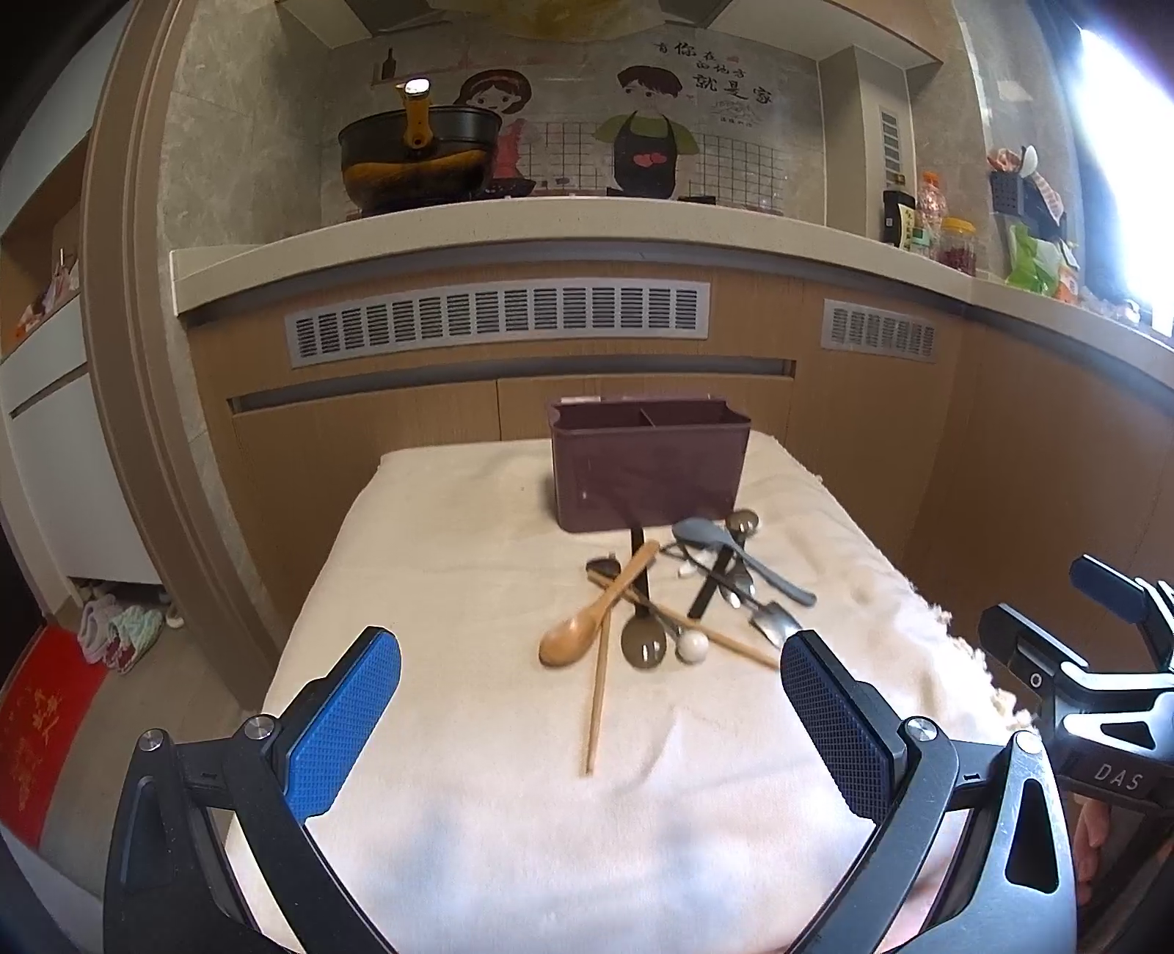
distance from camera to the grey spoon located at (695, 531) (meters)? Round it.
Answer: 0.41 meters
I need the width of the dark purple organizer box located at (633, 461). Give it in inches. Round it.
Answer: 7 inches
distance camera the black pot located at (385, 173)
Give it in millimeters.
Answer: 544 millimeters
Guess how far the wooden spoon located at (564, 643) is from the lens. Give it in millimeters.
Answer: 295 millimeters
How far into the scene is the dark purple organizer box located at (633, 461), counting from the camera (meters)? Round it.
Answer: 0.40 meters
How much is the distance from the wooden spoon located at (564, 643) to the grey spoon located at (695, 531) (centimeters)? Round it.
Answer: 18 centimeters
